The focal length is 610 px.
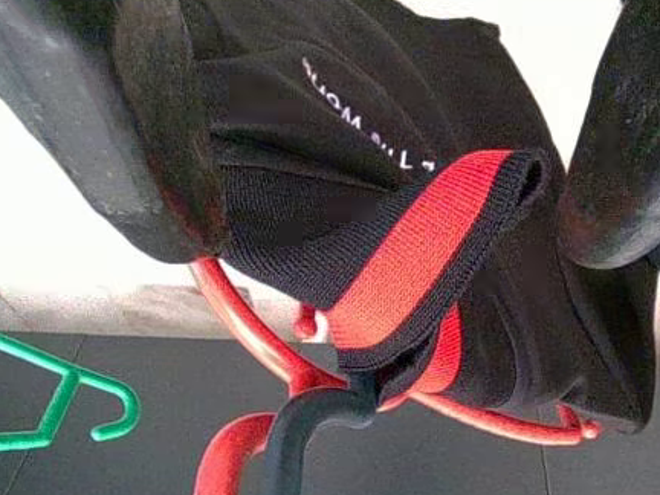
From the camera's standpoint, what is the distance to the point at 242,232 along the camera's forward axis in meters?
0.117

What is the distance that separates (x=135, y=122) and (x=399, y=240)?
5.3 centimetres

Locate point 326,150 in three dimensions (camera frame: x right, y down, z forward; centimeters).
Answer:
(-0.1, -2.1, 13.7)

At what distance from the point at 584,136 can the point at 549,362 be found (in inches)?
4.66

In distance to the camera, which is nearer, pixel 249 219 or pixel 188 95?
pixel 188 95

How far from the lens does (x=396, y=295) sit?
0.355 ft

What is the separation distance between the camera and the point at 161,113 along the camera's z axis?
0.074 m

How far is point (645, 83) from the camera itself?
7.0 centimetres

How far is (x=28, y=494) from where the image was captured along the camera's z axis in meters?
0.843

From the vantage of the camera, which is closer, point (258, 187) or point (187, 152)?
point (187, 152)

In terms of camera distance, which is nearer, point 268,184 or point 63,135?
point 63,135

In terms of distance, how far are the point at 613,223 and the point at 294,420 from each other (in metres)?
0.059

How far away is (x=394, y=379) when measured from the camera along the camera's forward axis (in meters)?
0.115

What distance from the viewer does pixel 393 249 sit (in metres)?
0.108

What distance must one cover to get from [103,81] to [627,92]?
2.38 inches

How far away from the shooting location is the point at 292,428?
10.0 centimetres

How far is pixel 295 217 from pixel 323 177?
0.015 meters

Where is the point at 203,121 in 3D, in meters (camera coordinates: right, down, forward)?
(-0.019, -0.019, 0.094)

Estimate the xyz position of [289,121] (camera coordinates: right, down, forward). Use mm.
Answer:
(-9, -27, 136)

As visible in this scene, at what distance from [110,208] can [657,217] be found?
0.235 ft

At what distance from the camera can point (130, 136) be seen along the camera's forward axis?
6.9 cm
